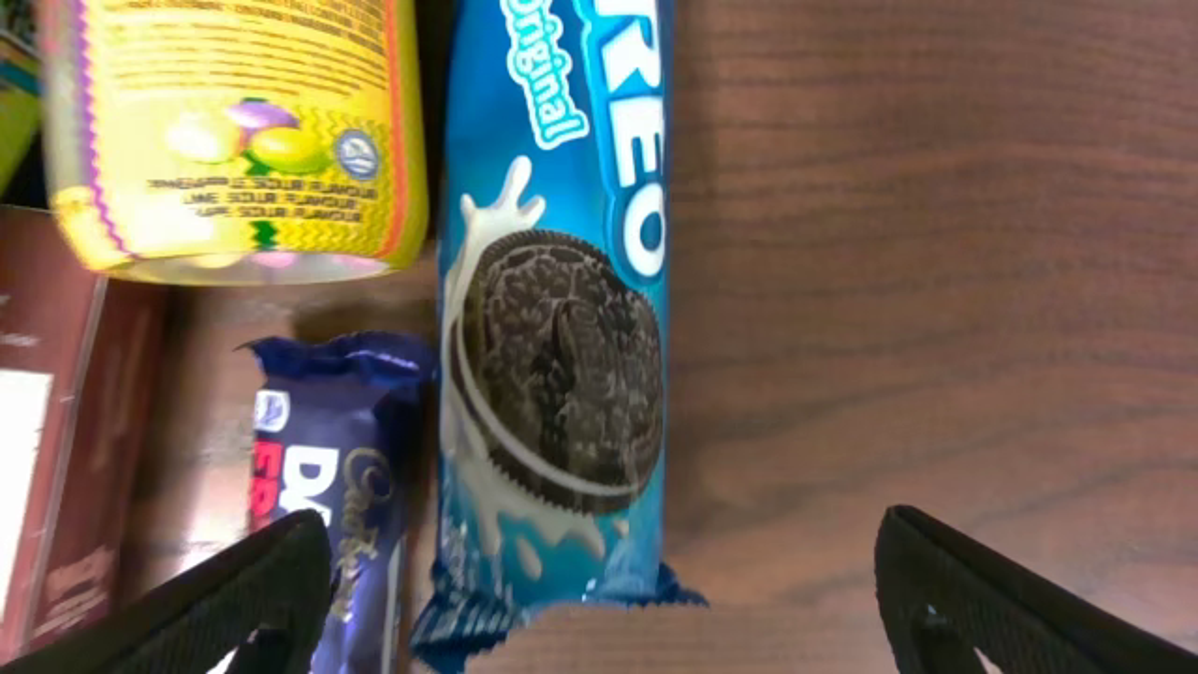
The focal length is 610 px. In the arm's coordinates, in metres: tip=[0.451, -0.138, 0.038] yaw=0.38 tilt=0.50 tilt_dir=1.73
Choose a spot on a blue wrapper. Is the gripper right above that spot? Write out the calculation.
Blue wrapper: pixel (339, 412)
Going straight down, the gripper lands at: (588, 548)
Gap right in the image ≈ -0.047 m
Gap up in the image ≈ 0.020 m
Image right, in the arm's axes = (cos(yaw), sin(yaw)) = (cos(0.38), sin(0.38)) = (0.929, 0.371)
Image up, in the arm's axes = (-sin(yaw), cos(yaw)) = (-0.371, 0.929)
Move = gap right × image right + gap up × image up = -0.047 × (0.929, 0.371) + 0.020 × (-0.371, 0.929) = (-0.051, 0.001) m
Goal = tip + move = (0.451, -0.138) + (-0.051, 0.001) = (0.400, -0.137) m
Length of the move = √((-0.051)² + 0.001²) = 0.051 m
Lined up (within 0.02 m)? 0.051 ≥ 0.02, so no
